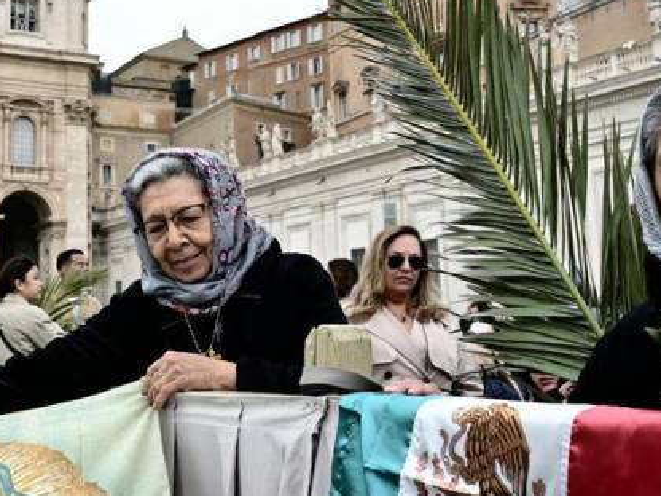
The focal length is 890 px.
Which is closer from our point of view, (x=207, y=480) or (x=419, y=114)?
(x=207, y=480)

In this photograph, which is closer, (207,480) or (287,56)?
(207,480)

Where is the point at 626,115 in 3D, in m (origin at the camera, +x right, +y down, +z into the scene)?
(7.36, -3.35, 23.13)

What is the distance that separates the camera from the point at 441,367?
15.3 feet

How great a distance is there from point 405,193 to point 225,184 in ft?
91.1

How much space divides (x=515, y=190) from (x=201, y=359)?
166cm

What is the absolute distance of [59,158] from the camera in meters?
46.8

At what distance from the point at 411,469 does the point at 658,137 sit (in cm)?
93

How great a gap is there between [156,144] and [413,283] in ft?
167

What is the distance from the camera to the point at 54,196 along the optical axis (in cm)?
4669

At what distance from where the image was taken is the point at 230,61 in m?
58.9

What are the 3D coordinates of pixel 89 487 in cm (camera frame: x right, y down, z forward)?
(-57, 57, 210)

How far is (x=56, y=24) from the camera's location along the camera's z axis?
157 ft

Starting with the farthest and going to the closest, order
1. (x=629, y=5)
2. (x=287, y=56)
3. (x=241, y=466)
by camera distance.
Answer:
(x=287, y=56), (x=629, y=5), (x=241, y=466)

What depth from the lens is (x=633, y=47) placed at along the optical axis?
80.1ft

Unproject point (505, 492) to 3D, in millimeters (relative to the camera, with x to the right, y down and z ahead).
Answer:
(280, 395, 1516)

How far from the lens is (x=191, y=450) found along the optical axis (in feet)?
7.37

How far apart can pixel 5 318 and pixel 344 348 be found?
4037 mm

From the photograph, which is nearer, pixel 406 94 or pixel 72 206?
pixel 406 94

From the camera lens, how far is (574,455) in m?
1.40

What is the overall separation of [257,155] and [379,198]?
17.9 meters

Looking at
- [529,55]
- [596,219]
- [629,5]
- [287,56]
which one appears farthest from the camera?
[287,56]

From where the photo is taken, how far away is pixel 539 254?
11.0 feet
